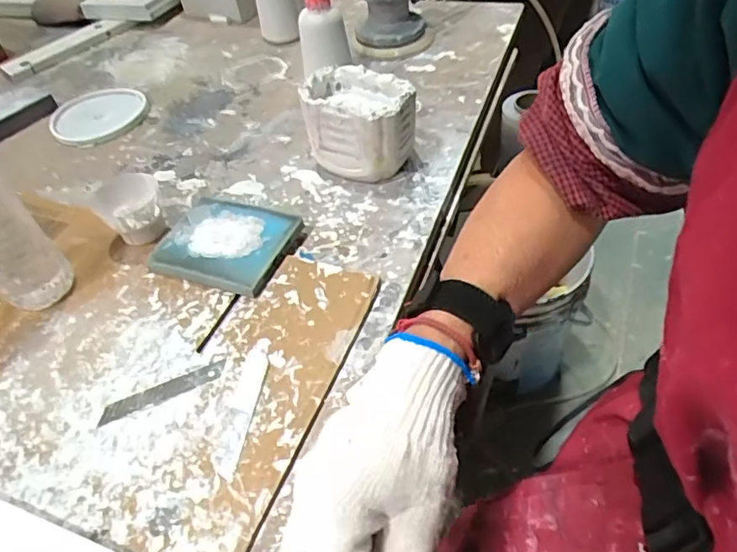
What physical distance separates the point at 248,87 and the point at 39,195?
29.0 centimetres

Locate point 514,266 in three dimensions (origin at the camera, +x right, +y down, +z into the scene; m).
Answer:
(0.080, -0.005, 0.309)

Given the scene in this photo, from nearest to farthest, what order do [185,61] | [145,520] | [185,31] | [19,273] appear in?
[145,520] < [19,273] < [185,61] < [185,31]

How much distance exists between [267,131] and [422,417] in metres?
0.496

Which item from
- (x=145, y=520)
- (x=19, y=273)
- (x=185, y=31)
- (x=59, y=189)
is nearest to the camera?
(x=145, y=520)

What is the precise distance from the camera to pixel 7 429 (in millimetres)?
430

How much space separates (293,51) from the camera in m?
0.817

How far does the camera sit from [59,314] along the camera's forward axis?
1.657 ft

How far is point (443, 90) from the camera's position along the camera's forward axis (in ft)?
2.309

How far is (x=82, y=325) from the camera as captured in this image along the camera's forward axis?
494 millimetres

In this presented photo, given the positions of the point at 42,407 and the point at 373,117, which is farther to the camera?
the point at 373,117

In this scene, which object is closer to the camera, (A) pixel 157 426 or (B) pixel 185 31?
(A) pixel 157 426

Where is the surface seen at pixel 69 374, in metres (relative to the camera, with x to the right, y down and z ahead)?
(-0.245, 0.080, 0.460)

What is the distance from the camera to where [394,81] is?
0.567m

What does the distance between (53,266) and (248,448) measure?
258 mm

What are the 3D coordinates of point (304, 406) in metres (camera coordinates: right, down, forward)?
(-0.048, 0.097, 0.417)

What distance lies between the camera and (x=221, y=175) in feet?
2.059

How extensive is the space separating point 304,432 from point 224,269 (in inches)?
6.81

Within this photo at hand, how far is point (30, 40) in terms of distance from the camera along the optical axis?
96.7 centimetres

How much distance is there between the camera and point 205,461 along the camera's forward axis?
39.4cm

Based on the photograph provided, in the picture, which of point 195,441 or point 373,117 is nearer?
point 195,441

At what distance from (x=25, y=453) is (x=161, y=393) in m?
0.102

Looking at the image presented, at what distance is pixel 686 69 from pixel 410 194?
35.5 cm
